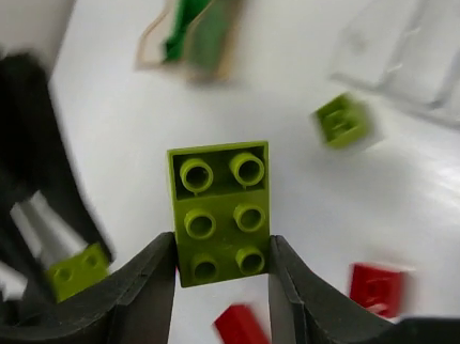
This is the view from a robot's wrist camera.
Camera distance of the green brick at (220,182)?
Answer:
14.4 cm
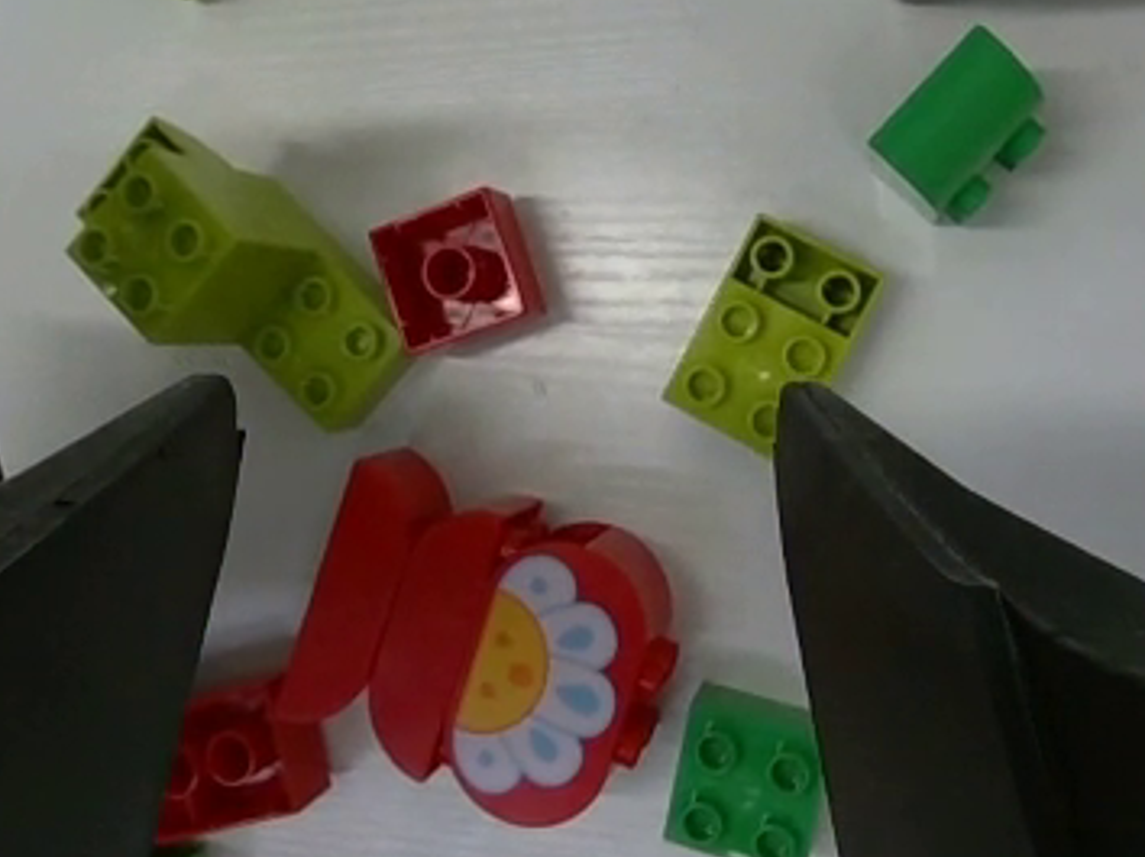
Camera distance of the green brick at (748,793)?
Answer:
27.4 cm
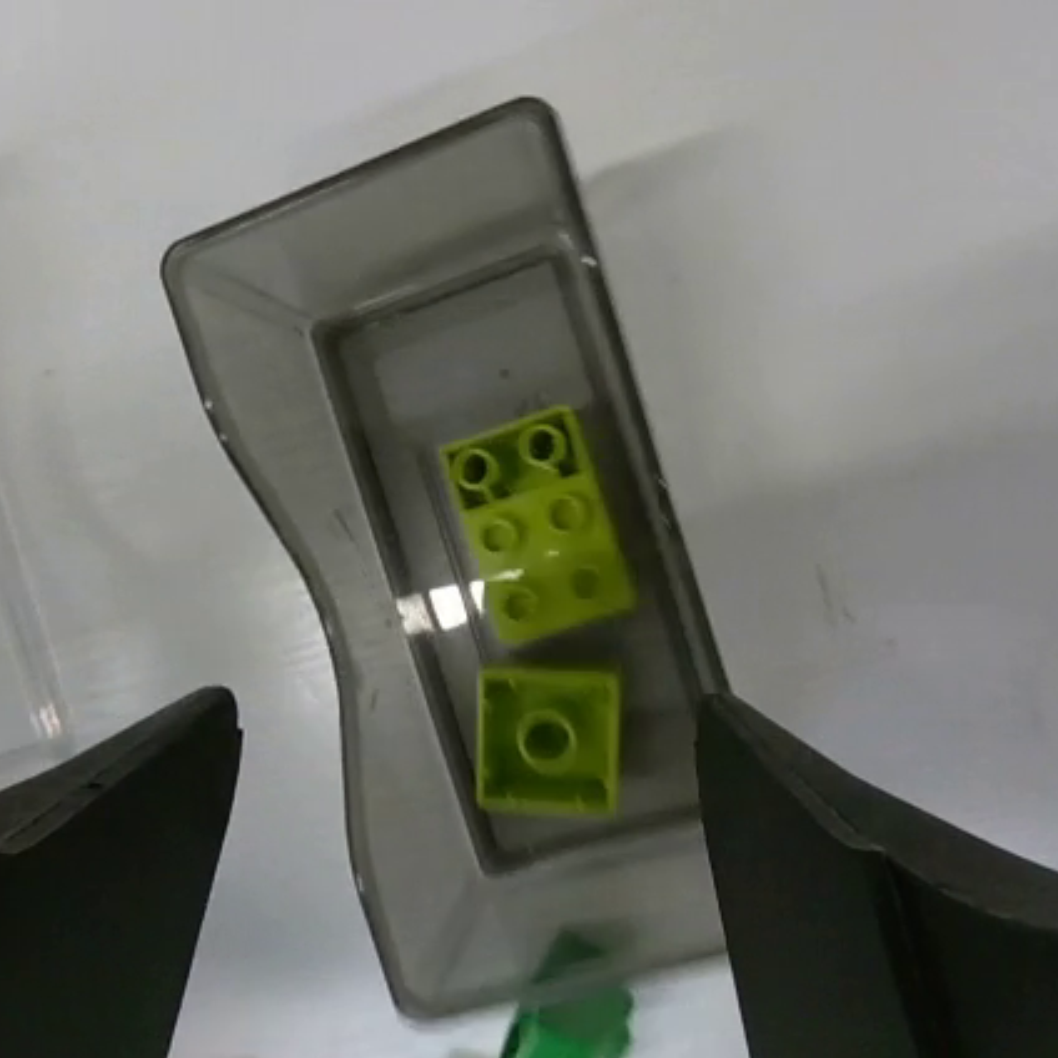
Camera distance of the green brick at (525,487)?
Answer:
22.2 cm
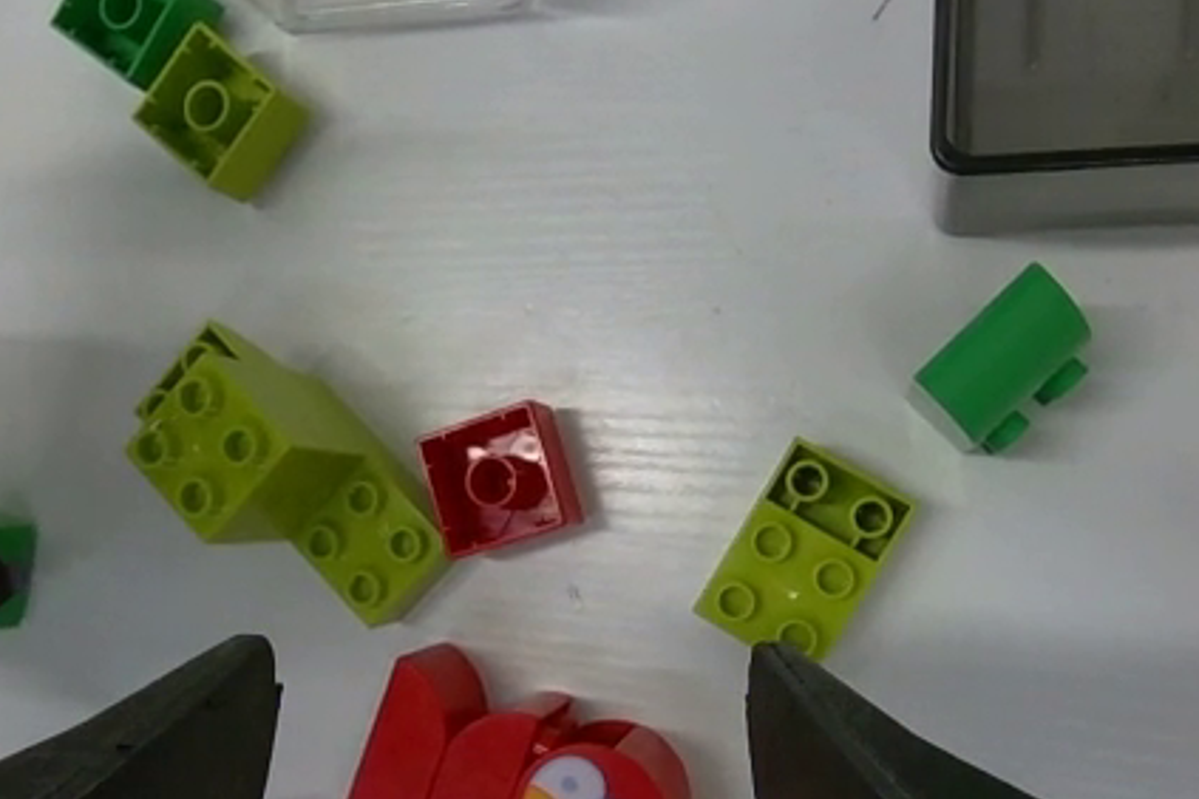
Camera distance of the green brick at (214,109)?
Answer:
30.0 cm
